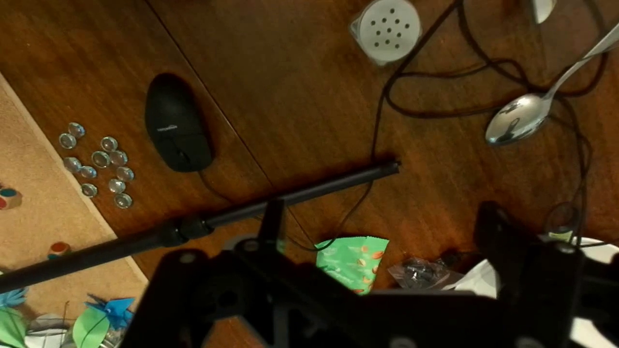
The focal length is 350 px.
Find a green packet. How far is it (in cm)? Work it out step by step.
Position in the image: (353, 261)
Opposite edges: (315, 245), (377, 268)
Size in pixels = sqrt((377 - 315)^2 + (268 - 245)^2) = 66 px
True size: about 7.9 cm
Distance from the camera = focal length * true size / size in pixels = 350 * 7.9 / 66 = 41.9 cm
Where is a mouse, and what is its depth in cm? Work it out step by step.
Position in the image: (176, 123)
Opposite edges: (155, 77), (194, 171)
Size in pixels = sqrt((194 - 155)^2 + (171 - 77)^2) = 102 px
True size: about 10.5 cm
Distance from the camera = focal length * true size / size in pixels = 350 * 10.5 / 102 = 36.0 cm
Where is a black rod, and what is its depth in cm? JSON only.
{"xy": [309, 191], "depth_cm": 38.3}
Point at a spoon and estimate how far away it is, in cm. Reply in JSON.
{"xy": [520, 118], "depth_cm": 34.2}
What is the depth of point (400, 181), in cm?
38.8
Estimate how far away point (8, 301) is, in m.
0.510
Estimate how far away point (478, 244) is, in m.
0.160
